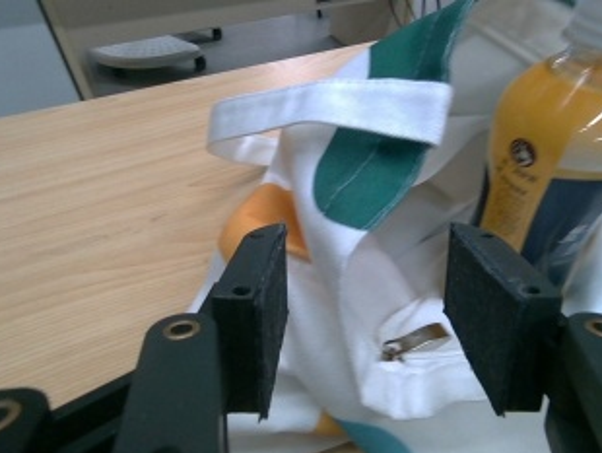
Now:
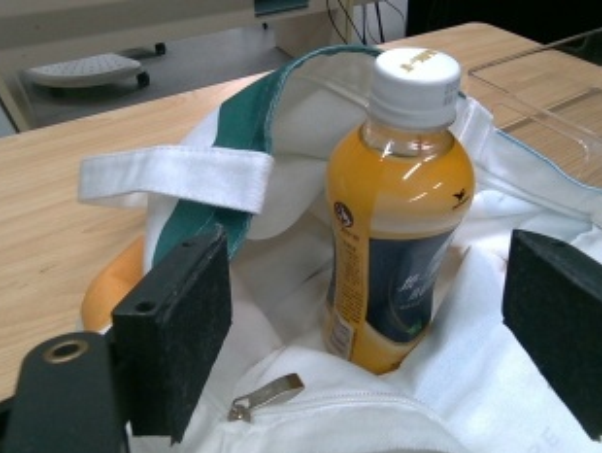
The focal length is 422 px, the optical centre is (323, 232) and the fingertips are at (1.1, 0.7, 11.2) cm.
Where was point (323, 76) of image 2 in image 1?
[483, 19]
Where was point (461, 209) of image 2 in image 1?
out of view
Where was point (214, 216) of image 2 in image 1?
[377, 153]
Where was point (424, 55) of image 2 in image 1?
out of view
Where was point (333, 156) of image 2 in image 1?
[505, 94]
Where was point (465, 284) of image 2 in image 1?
out of view
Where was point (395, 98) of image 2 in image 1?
out of view
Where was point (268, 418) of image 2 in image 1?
[422, 363]
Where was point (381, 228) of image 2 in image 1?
[569, 166]
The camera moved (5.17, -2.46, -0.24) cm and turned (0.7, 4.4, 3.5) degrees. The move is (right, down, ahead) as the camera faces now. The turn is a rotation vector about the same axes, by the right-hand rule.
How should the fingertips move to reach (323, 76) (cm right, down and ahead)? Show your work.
In image 1: (483, 19)
Lens distortion: small
Without the rotation = (483, 19) rotated by (-0.7, -4.4, -3.5) degrees = (433, 22)
Parallax in x = 433 − 323 = 110 px
Pixels from centre = 433 − 323 = 110 px
Depth = (focal length × move right − pixels from centre × move ahead) ÷ parallax = (422 × 5.17 − 110 × (-0.24)) ÷ 110 = (2181.74 − (-26.4)) ÷ 110 = 2208.14 ÷ 110 = 20.1 cm
Right of the camera = (x − centre x) × depth ÷ focal length = (323 − 323) × 20.1 ÷ 422 = 0.0 cm
Down from the camera = (y − centre y) × depth ÷ focal length = (76 − 232) × 20.1 ÷ 422 = -7.4 cm
Offset = (right, down, depth) − fingertips = (0.0, -7.4, 20.1) − (1.1, 0.7, 11.2) = (-1.1, -8.1, 8.9) cm
Between the fingers? no
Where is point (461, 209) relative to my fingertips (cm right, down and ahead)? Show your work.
In image 1: out of view, so can't triangulate
Estimated depth ≈ 15.7 cm
Right of the camera = (x − centre x) × depth ÷ focal length = (461 − 323) × 15.7 ÷ 422 = 5.1 cm
Down from the camera = (y − centre y) × depth ÷ focal length = (209 − 232) × 15.7 ÷ 422 = -0.9 cm
Offset = (right, down, depth) − fingertips = (5.1, -0.9, 15.7) − (1.1, 0.7, 11.2) = (4.0, -1.6, 4.5) cm
Between the fingers? no
